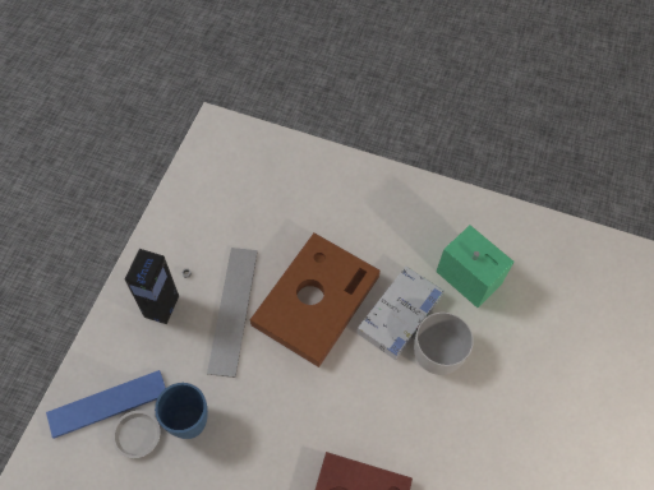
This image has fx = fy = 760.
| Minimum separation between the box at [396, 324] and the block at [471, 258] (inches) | 0.8 |
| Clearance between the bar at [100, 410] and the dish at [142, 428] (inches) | 0.2 |
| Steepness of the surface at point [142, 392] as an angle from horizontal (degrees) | 0 |
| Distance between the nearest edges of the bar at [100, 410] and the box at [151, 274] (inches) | 2.2 |
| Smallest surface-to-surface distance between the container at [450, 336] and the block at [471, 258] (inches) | 1.6 |
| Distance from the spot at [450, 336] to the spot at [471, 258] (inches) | 3.7 |
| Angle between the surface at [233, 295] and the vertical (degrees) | 90 |
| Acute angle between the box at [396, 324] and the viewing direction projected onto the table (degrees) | 34 |
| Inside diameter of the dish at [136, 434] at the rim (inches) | 1.7 |
